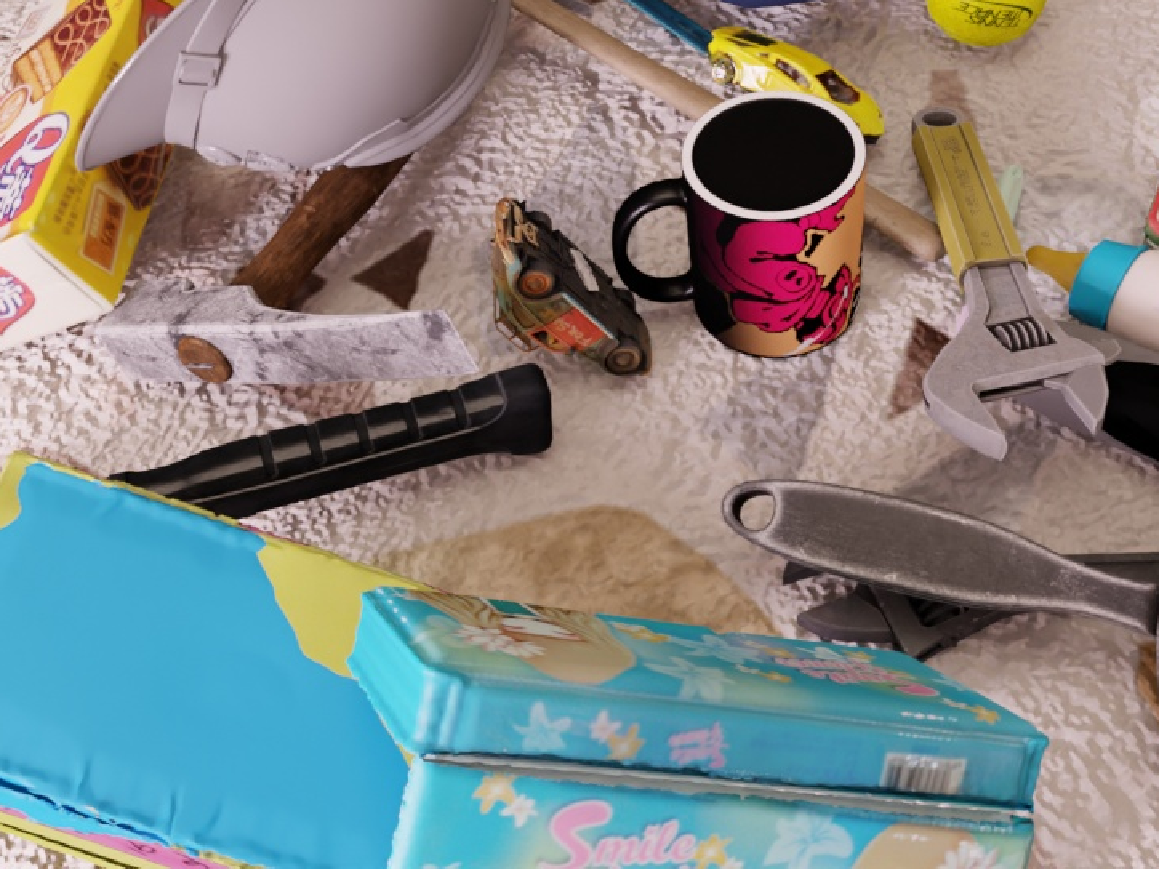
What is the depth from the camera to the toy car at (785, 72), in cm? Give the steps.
Opposite edges: (706, 46), (882, 117)
Actual span parallel to the image plane ≈ 10.0 cm
Apparent span = √((882 - 706)² + (117 - 46)²) = 190 px
Focal length ≈ 1470 px
Distance from the camera = focal length · actual span / apparent span = 1470 · 10.0 / 190 = 77.4 cm
